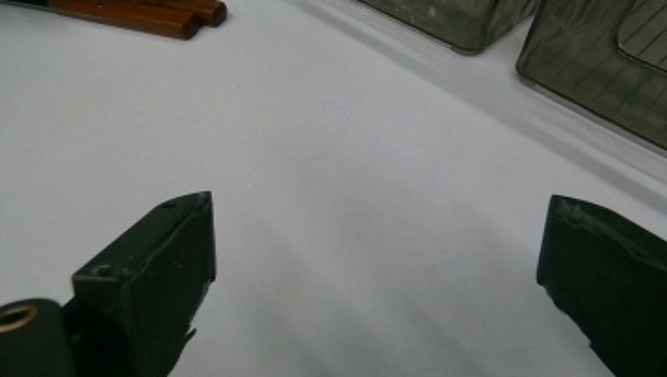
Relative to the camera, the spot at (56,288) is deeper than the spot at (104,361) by 7.4 cm.
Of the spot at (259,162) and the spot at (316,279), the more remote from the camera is the spot at (259,162).
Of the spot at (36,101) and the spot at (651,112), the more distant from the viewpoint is the spot at (36,101).
